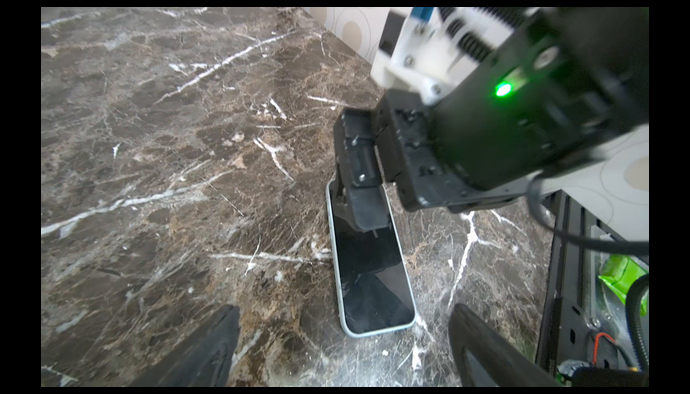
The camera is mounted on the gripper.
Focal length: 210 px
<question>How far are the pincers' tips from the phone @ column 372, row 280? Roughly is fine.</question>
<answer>12 cm.</answer>
